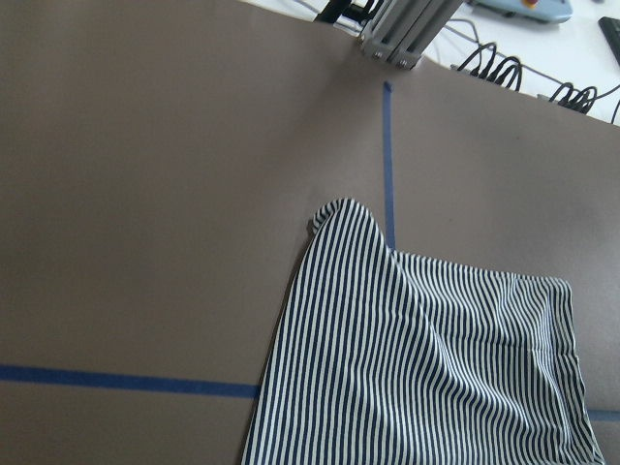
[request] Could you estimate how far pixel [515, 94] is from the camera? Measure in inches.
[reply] Looks like 19.7 in.
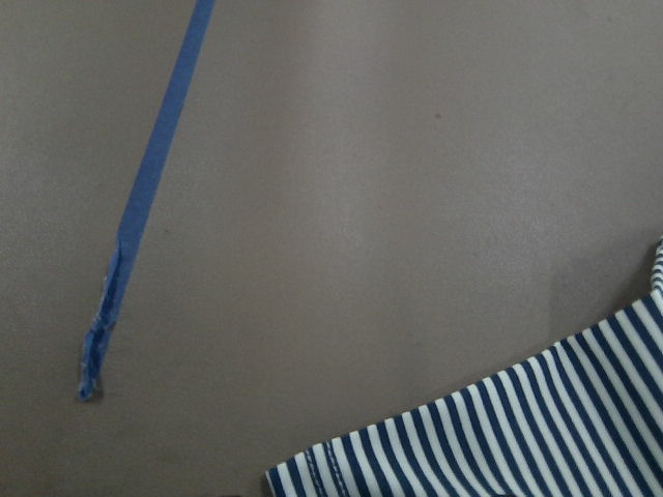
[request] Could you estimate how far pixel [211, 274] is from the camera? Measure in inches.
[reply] Looks like 7.2 in.
